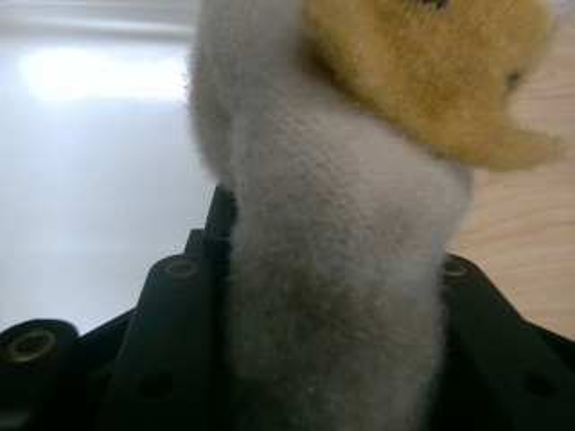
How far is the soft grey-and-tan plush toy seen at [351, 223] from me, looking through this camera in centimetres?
~6.0cm
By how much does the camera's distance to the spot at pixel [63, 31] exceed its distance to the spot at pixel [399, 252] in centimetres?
~16.9cm
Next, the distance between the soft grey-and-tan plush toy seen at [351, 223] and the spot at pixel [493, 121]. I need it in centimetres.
~2.9cm
